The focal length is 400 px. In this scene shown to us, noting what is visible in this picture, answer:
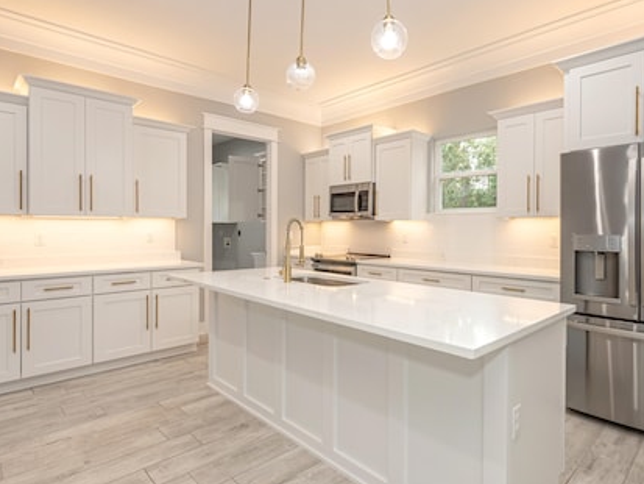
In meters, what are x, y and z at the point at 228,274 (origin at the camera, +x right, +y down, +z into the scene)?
(-0.69, 0.24, 3.12)

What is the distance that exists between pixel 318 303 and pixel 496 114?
2747 mm

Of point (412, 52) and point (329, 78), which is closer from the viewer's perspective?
point (412, 52)

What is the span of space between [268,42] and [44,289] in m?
2.96

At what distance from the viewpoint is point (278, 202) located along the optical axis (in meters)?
5.61

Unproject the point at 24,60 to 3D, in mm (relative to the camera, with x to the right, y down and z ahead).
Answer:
(-2658, -1650, 3802)

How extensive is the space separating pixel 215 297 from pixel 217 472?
1299 millimetres

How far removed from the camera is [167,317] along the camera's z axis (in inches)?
163

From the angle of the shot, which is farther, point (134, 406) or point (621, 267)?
point (134, 406)

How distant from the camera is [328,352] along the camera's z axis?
2182 millimetres

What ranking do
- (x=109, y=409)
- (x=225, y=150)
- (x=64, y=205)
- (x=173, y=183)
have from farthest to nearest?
(x=225, y=150) → (x=173, y=183) → (x=64, y=205) → (x=109, y=409)

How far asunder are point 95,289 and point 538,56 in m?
4.58

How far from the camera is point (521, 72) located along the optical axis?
12.1ft

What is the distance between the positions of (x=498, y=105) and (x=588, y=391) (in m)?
2.75

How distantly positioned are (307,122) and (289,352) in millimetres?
4185

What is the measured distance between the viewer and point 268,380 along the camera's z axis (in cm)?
269

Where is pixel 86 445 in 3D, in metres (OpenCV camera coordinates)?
(-1.38, 1.20, 2.55)

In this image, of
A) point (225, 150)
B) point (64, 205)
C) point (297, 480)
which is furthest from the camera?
point (225, 150)

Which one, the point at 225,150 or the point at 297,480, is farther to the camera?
the point at 225,150

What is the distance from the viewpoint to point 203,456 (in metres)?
2.37

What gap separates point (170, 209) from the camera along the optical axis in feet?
14.6

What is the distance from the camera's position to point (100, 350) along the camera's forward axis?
3.74m

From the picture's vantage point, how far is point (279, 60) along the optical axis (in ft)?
14.2
